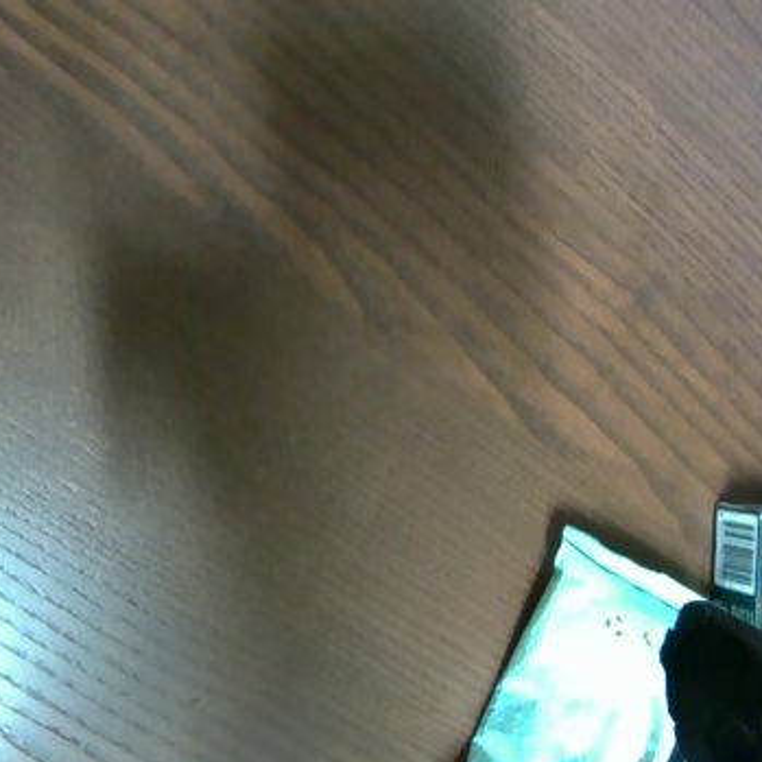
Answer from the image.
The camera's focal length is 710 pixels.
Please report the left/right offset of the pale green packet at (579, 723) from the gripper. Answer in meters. About 0.089 meters to the right, I think.
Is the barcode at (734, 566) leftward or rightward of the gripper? It's right for the barcode at (734, 566).
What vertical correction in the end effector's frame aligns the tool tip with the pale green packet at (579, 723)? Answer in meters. The gripper should go 0.134 meters down.
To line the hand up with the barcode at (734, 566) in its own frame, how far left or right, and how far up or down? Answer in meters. Shift 0.165 meters to the right and 0.112 meters down.
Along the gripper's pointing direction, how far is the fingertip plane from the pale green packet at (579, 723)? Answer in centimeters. The pale green packet at (579, 723): 9.6 centimeters.
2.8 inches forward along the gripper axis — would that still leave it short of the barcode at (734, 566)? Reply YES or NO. YES.
